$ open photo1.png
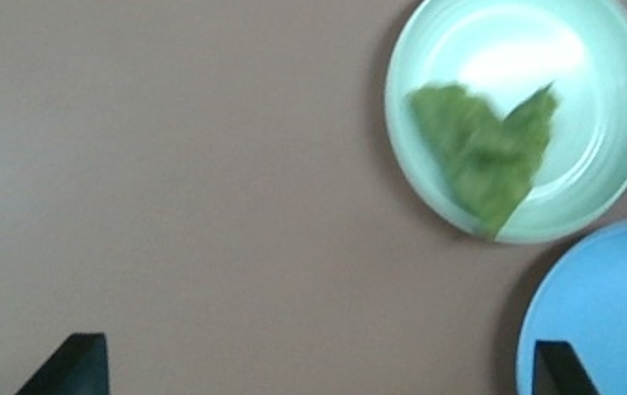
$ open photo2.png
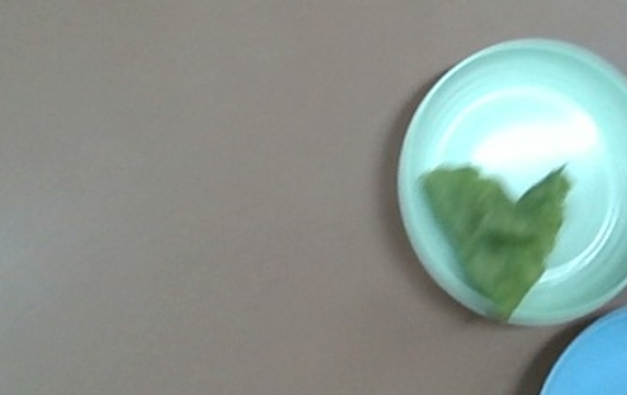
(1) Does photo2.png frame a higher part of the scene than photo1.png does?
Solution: yes
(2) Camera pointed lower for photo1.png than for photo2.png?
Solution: yes
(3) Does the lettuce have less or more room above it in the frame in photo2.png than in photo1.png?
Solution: more
